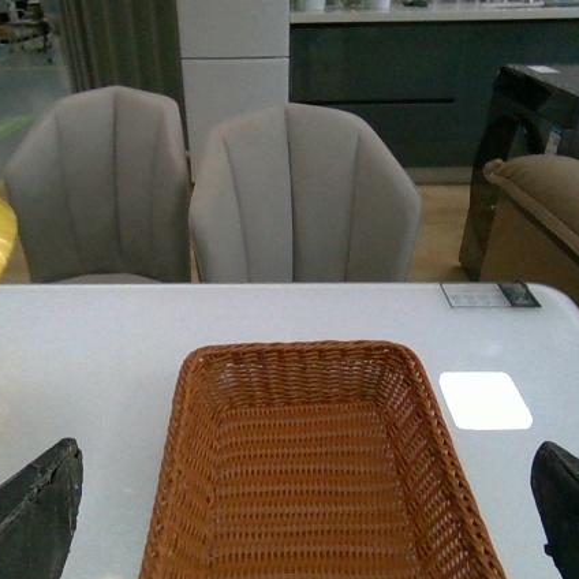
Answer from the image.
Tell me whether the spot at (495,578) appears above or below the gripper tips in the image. below
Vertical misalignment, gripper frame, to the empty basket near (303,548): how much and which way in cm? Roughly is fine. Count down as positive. 31
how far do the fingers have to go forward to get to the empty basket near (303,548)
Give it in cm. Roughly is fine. 22
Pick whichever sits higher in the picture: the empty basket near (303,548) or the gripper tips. the gripper tips
